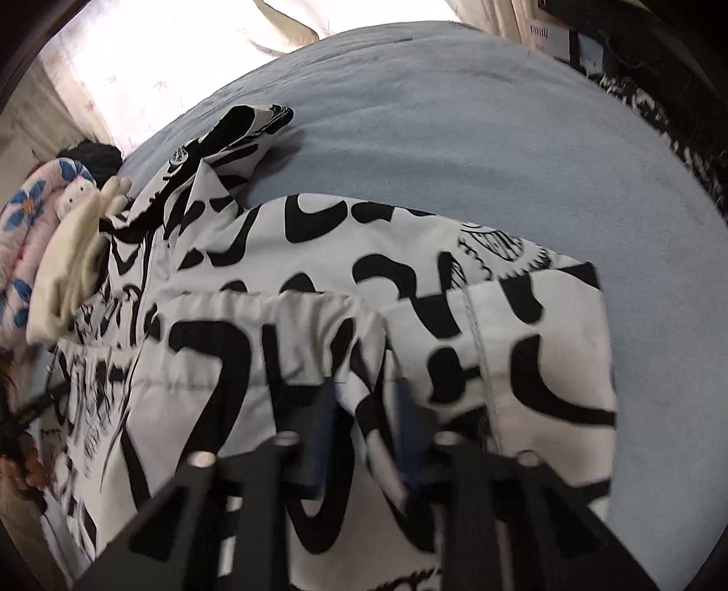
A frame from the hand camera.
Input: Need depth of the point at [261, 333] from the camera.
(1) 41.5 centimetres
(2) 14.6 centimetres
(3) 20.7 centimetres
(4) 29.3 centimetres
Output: 2
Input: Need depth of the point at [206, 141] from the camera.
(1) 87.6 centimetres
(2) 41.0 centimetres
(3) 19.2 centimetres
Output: 3
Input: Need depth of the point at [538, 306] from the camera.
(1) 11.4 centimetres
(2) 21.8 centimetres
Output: 1
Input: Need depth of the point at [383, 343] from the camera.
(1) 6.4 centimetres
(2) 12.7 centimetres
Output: 2
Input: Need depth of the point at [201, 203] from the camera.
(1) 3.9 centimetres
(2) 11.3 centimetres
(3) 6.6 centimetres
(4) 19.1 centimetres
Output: 4
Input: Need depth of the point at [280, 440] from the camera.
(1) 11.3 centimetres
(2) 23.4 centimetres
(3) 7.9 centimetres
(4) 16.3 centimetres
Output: 3
